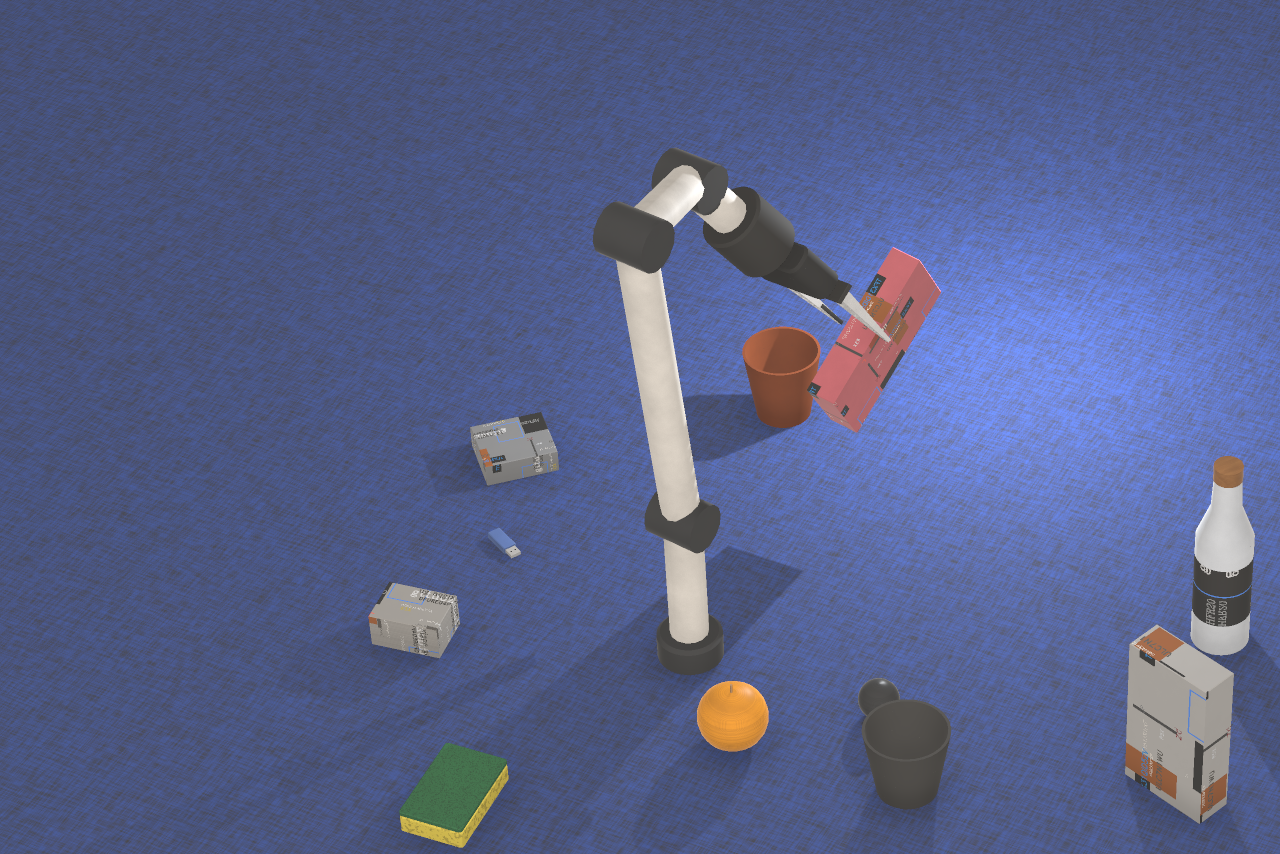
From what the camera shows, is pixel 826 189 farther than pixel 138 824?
Yes

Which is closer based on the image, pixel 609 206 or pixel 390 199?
pixel 609 206

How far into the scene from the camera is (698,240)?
15.246 ft

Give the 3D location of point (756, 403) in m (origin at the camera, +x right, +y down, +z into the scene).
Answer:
(0.130, -0.026, 4.365)

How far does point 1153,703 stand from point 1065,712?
184 mm

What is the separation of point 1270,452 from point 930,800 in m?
0.66

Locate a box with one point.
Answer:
[414, 620]

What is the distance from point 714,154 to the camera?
4.78 m

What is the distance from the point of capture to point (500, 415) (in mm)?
4413

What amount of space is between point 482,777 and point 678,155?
654mm

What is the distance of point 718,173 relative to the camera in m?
3.92

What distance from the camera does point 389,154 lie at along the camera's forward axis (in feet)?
15.81

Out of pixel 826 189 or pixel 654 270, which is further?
pixel 826 189

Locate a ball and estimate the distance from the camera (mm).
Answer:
(876, 694), 3971 mm

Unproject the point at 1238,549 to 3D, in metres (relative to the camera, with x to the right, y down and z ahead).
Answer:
(0.605, 0.124, 3.957)

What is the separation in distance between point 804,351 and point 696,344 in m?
0.17

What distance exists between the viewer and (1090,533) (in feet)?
13.79

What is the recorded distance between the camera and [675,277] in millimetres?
4593

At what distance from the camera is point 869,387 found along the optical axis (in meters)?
4.16
